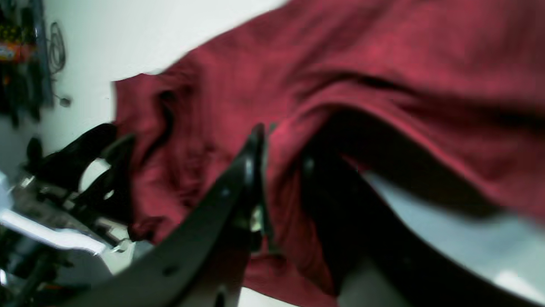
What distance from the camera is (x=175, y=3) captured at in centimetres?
25.0

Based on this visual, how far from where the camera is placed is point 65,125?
1.647 ft

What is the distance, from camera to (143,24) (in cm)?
29.2

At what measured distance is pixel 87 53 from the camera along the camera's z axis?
41.1 cm
